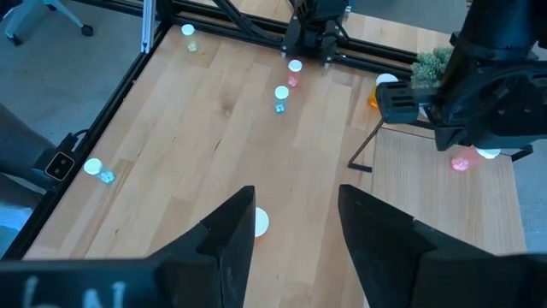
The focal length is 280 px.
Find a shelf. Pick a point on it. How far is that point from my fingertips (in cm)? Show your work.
Where the fingertips would meet: at (298, 200), depth ≈ 10.9 cm
Shelf: at (427, 205), depth ≈ 36.3 cm
Forward = object depth - fingertip depth = 36.3 - 10.9 = 25.4 cm
Right of the fingertips ≈ 19.6 cm
Down from the fingertips ≈ 5.1 cm
Distance = √(forward² + right² + down²) = √(25.4² + 19.6² + 5.1²) = 32.5 cm
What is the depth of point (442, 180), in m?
0.38
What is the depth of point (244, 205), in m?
0.09
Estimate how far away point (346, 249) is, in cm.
47.7
